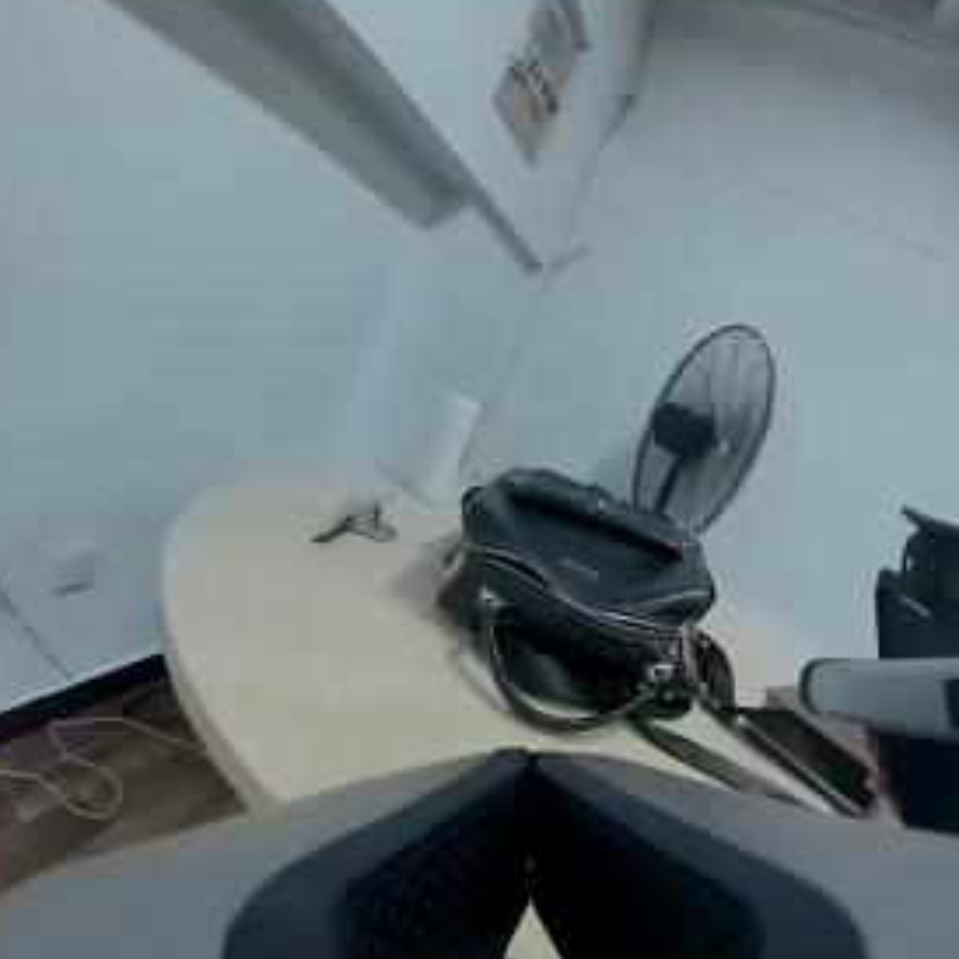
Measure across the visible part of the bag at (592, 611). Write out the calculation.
True size ~ 21.7 cm
Endpoints: (450, 575), (701, 640)
Size in the image = sqrt((701 - 450)**2 + (640 - 575)**2) = 259 px
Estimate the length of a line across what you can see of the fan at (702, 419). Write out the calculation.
True size ~ 37.7 cm
Endpoints: (659, 398), (759, 448)
Size in the image = sqrt((759 - 659)**2 + (448 - 398)**2) = 112 px
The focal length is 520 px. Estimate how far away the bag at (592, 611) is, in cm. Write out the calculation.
Distance = focal length * true size / size in the image = 520 * 21.7 / 259 = 43.6 cm
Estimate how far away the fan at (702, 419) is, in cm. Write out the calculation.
Distance = focal length * true size / size in the image = 520 * 37.7 / 112 = 175.0 cm
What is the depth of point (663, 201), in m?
1.887
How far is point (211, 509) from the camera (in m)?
0.475
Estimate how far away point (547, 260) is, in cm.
193.7
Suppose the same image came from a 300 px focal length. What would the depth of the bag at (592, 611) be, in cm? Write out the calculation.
Distance = focal length * true size / size in the image = 300 * 21.7 / 259 = 25.1 cm
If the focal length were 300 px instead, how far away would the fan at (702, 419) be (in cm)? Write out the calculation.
Distance = focal length * true size / size in the image = 300 * 37.7 / 112 = 101.0 cm
